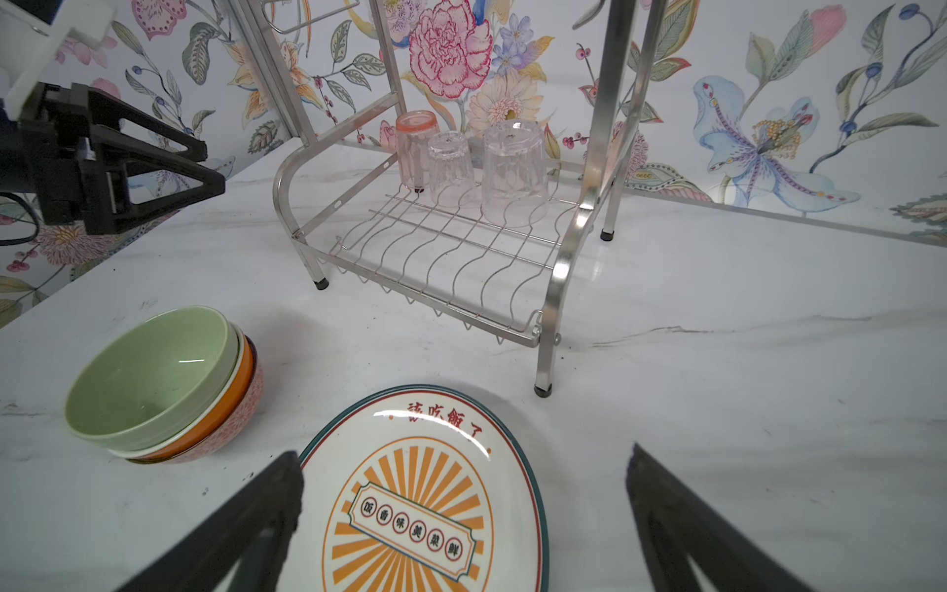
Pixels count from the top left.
### Which half of the frame is the worse place to drop a tool that must not touch the part of the orange bowl at (245, 366), left or right?
Options: right | left
left

### In a selfie-style mirrored version of this photo, is the pink-patterned bowl at (230, 425) on the left side?
Options: no | yes
no

